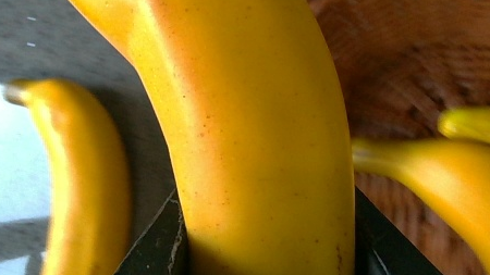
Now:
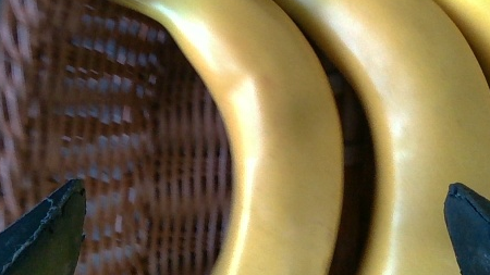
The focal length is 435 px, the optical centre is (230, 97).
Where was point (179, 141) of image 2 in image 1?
hidden
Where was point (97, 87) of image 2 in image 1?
hidden
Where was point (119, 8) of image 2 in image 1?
hidden
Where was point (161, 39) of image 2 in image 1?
hidden
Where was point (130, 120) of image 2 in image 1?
hidden
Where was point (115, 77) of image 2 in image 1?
hidden
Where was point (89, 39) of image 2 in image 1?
hidden
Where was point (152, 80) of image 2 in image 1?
hidden
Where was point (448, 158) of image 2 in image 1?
out of view
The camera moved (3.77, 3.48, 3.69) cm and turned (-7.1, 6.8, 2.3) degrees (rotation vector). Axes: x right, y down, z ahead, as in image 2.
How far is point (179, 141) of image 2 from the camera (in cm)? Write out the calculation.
Match in image 1: hidden, so can't triangulate
Depth ≈ 18.7 cm
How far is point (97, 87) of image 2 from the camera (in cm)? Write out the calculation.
Match in image 1: hidden, so can't triangulate
Depth ≈ 16.9 cm
